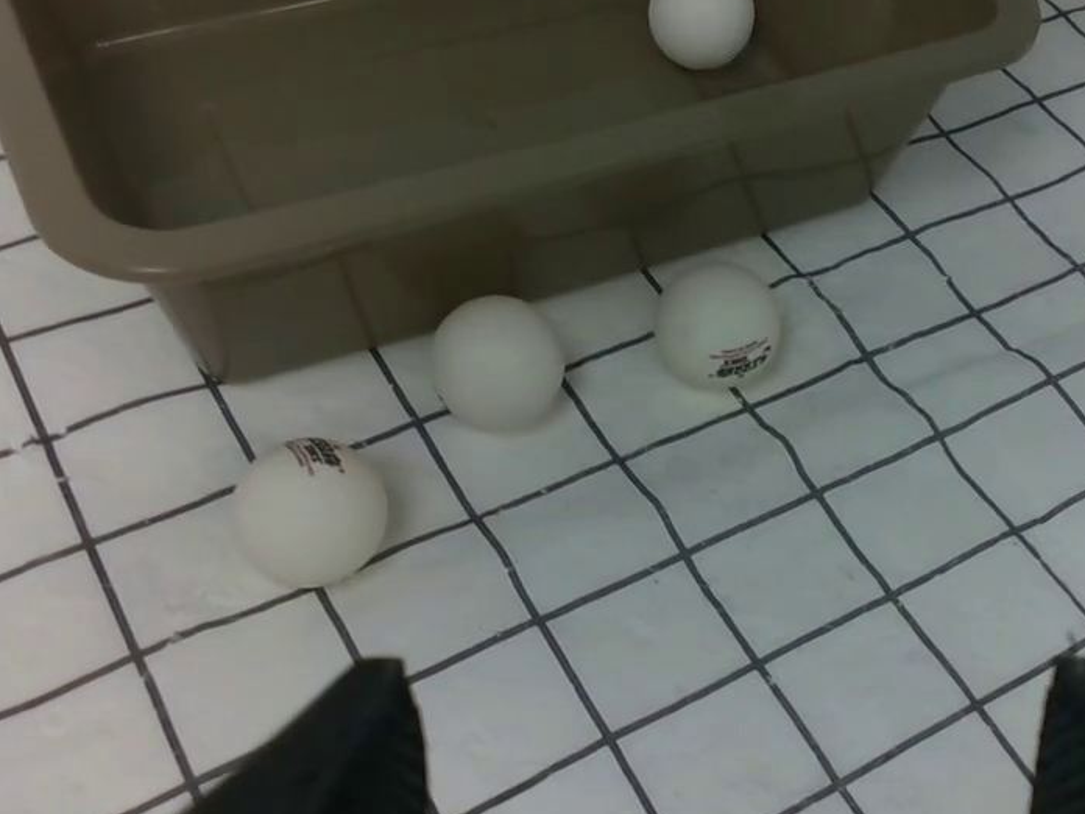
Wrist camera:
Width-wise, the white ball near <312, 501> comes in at 0.039 m.
